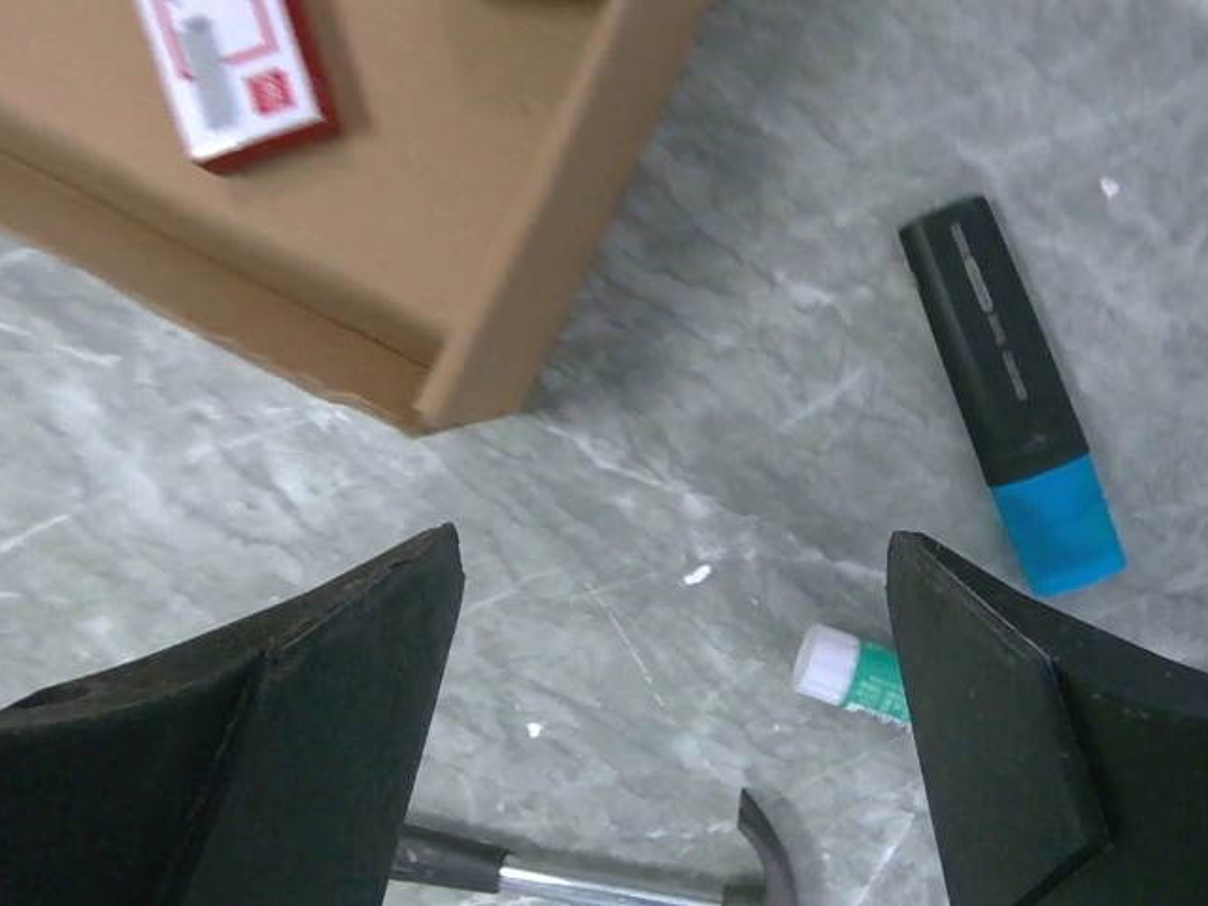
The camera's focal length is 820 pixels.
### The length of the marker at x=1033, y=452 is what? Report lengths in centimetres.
10.4

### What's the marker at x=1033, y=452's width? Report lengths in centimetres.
2.6

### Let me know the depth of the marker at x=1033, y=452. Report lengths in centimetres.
21.0

